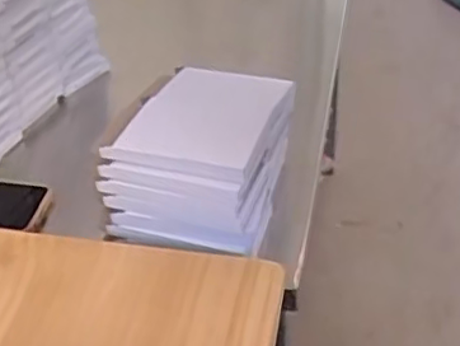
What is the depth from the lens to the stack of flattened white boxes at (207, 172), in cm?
70.5
